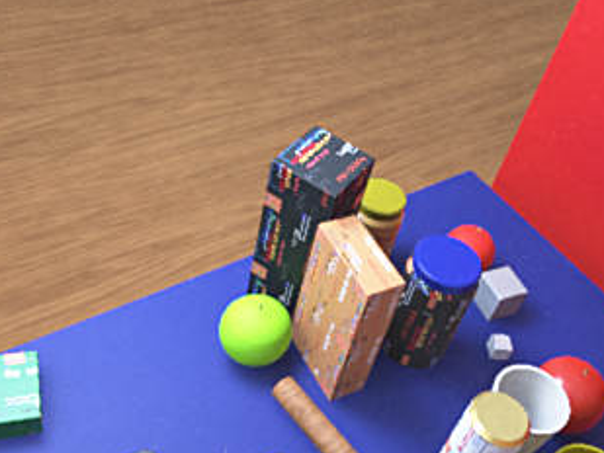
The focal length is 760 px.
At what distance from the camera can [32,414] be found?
65.8cm

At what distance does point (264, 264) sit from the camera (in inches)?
30.35

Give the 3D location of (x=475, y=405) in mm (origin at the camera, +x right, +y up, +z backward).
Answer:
(143, -147, -609)

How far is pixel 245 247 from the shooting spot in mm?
1777

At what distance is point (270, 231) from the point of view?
738 millimetres

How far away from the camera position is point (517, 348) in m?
0.833

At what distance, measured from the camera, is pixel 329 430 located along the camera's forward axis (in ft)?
2.275

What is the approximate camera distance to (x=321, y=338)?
72.8 cm

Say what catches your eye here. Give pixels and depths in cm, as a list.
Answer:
- cube [499, 293]: 83.1 cm

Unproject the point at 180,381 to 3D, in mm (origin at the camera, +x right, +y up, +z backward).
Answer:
(-115, -150, -735)

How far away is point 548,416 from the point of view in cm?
69.5
